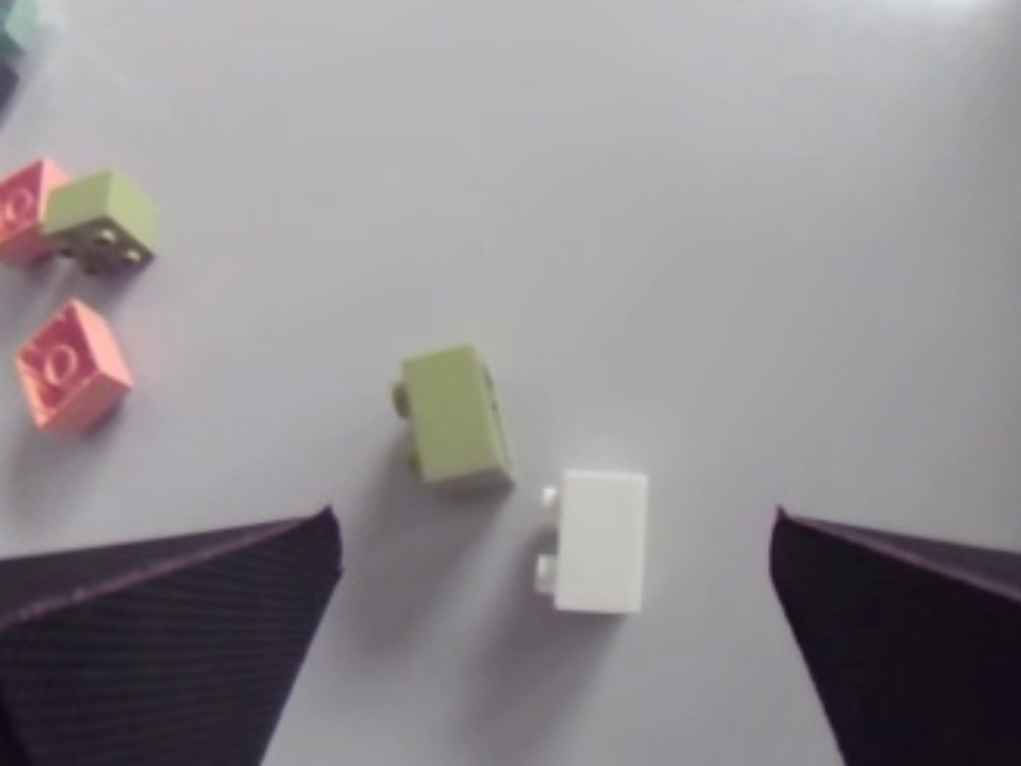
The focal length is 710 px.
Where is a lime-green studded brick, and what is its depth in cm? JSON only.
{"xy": [446, 400], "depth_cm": 16.6}
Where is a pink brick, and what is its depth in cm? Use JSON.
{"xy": [73, 372], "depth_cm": 18.5}
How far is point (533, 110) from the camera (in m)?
0.229
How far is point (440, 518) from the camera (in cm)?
18.8
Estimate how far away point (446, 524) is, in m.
0.188
